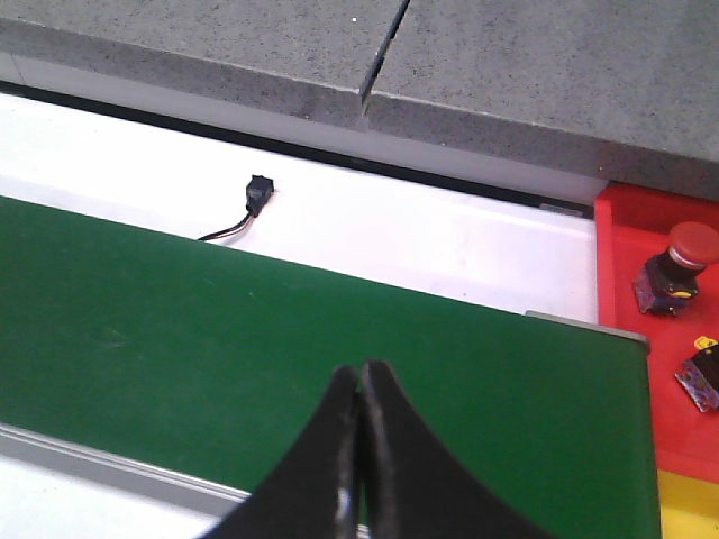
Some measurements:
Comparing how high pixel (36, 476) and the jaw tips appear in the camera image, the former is lower.
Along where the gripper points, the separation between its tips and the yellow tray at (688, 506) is 0.175 metres.
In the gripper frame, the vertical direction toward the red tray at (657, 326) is down.
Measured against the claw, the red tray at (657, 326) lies right.
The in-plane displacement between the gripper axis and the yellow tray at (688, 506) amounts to 0.204 metres right and 0.198 metres down.
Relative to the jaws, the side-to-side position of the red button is 0.227 metres right.
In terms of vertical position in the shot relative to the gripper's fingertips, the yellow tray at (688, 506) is further down.
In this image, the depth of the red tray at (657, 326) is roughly 0.436 metres.
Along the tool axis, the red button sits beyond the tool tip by 0.270 metres.
